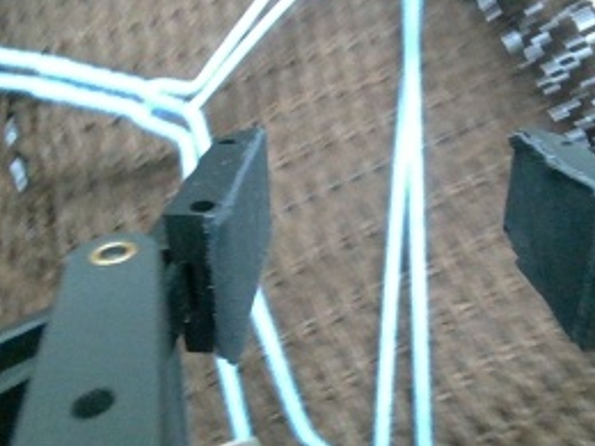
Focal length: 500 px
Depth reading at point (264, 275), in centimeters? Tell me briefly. Close to 21.9 cm.
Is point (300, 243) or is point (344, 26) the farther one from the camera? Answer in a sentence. Point (344, 26) lies farther out.
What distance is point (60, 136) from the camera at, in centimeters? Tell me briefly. 24.0 cm or so.
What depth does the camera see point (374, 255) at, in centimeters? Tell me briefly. Around 22.2 cm.
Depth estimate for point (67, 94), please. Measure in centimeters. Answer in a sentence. That's 24.6 cm.
